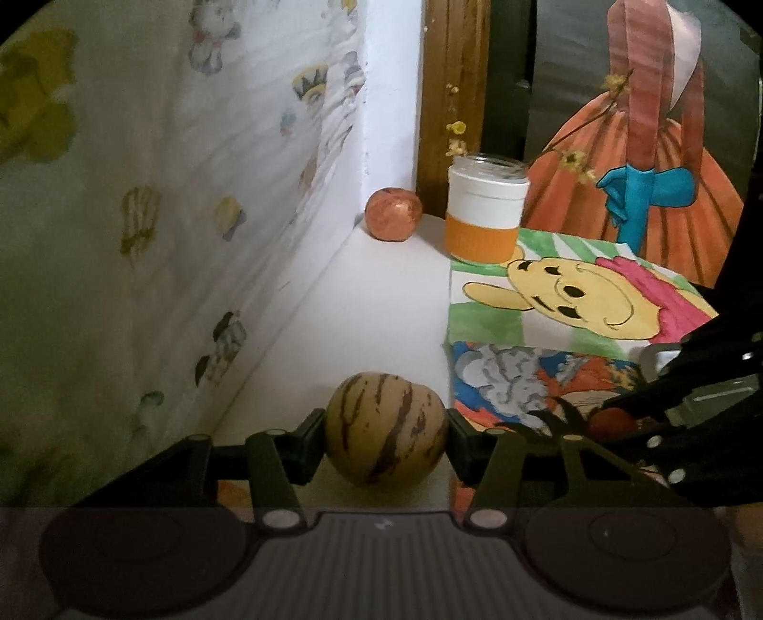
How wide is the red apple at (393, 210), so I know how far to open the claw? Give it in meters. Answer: 0.063
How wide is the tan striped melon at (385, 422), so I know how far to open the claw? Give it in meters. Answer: 0.046
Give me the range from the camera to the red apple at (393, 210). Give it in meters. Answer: 0.361
